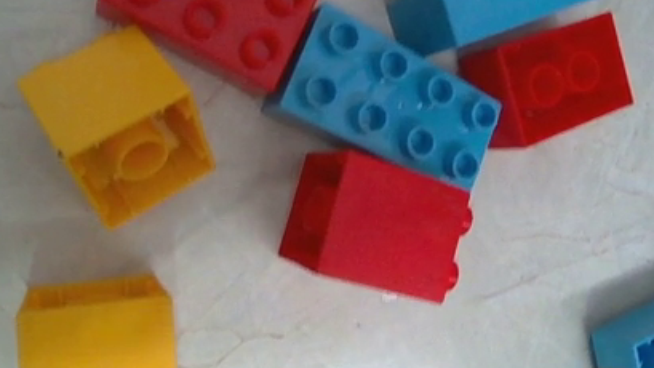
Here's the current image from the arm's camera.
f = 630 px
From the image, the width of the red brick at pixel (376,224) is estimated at 3.1 centimeters.
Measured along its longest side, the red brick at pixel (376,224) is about 4.8 centimeters.
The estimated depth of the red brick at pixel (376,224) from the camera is 16.0 centimeters.
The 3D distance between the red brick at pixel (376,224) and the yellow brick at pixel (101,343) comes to 7.0 centimeters.
